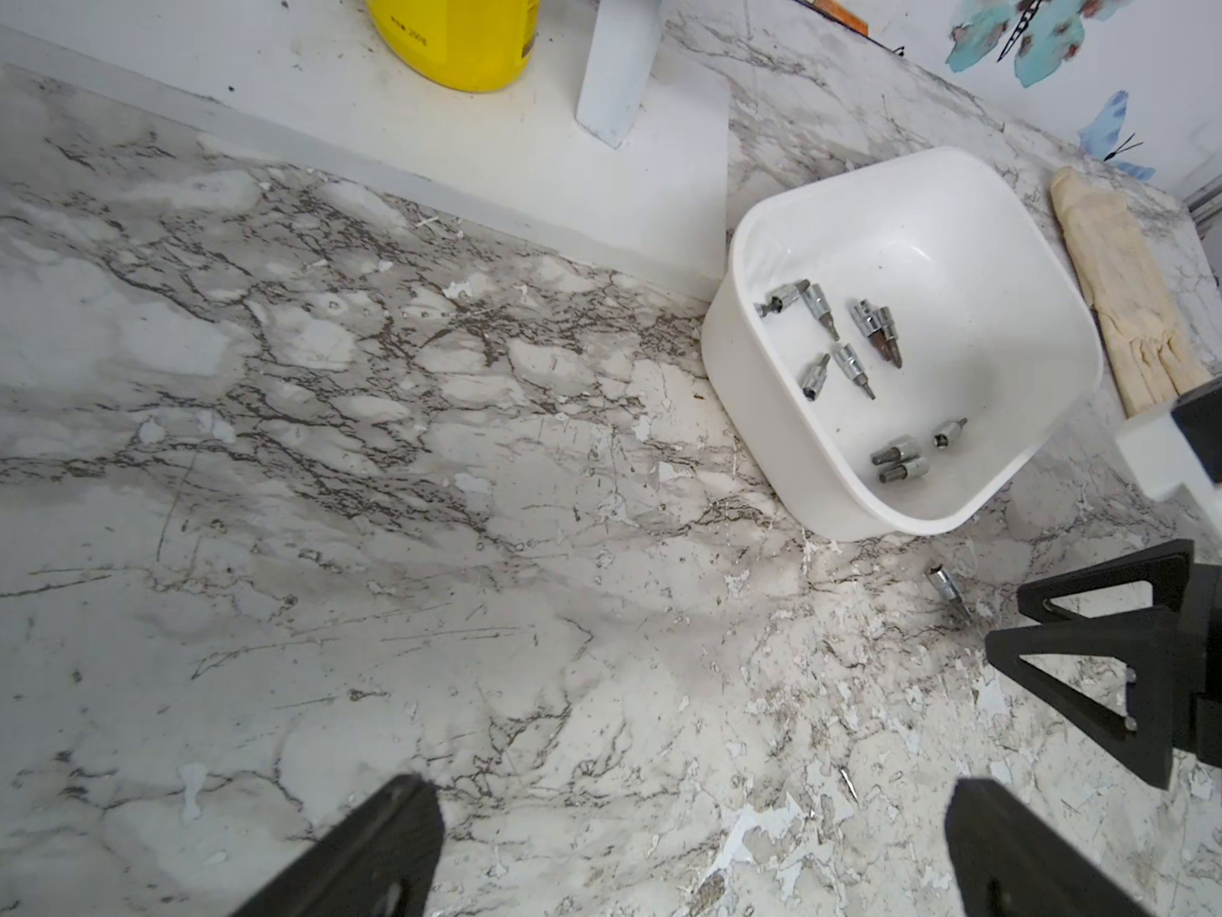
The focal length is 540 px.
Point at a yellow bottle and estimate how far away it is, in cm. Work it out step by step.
Pixel: (465, 42)
Opposite edges: (389, 46), (532, 46)
Span in the image = 532 − 389 = 143 px
True span ≈ 6.1 cm
Depth = focal length × true span ÷ span in the image = 540 × 6.1 ÷ 143 = 23.0 cm
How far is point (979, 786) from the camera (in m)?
0.089
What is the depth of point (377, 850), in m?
0.080
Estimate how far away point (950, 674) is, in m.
0.300
